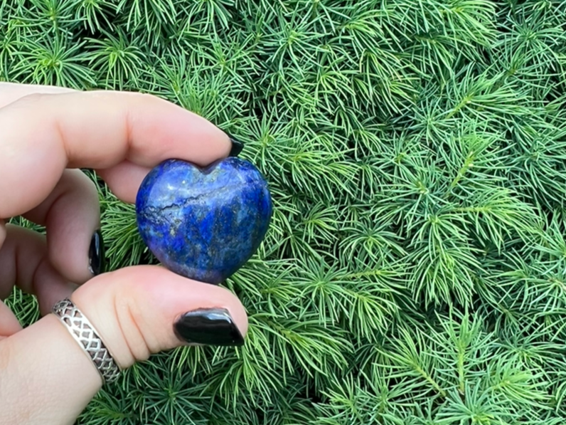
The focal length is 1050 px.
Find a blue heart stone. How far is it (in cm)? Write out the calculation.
Pixel: (204, 216)
Edge pixels: (136, 220), (270, 211)
Span in the image = √((270 - 136)² + (220 - 211)²) = 134 px
Physical span ≈ 3.1 cm
Distance = focal length × physical span / span in the image = 1050 × 3.1 / 134 = 24.3 cm
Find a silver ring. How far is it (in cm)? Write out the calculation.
Pixel: (87, 338)
Edge pixels: (60, 300), (116, 379)
Span in the image = √((116 - 60)² + (379 - 300)²) = 97 px
Physical span ≈ 2.1 cm
Distance = focal length × physical span / span in the image = 1050 × 2.1 / 97 = 22.7 cm
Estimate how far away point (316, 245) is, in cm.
30.0
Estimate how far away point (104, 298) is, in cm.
23.3
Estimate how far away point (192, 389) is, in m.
0.285
